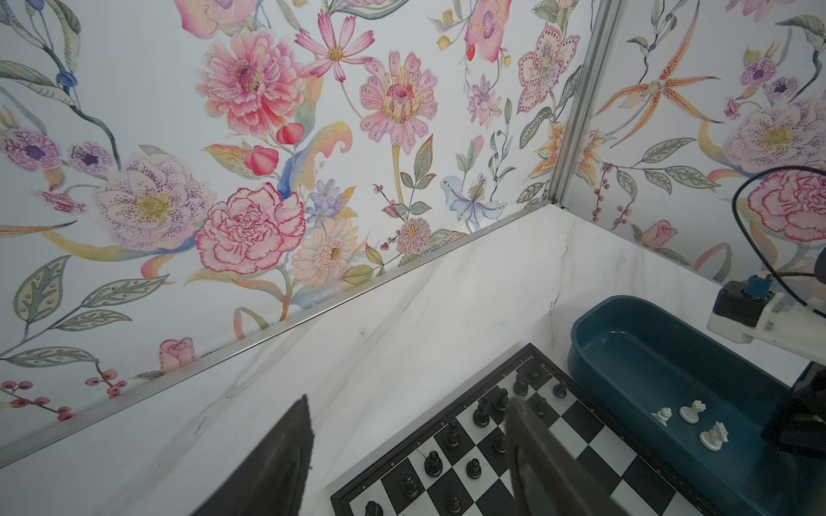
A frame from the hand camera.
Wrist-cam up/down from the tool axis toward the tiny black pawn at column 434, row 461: down
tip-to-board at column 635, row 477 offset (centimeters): right 24.2, then down 25.1, then forward 10.9
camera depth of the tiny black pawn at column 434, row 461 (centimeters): 30.5
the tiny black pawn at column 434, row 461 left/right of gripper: right
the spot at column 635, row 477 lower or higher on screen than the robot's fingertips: lower
